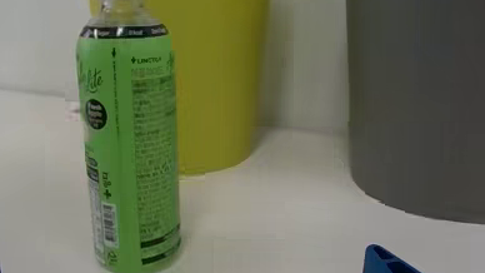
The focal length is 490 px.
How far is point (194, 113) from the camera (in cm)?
47.1
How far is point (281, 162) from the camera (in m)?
0.518
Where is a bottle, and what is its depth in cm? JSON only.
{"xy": [128, 98], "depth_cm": 29.4}
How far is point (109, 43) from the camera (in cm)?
28.7
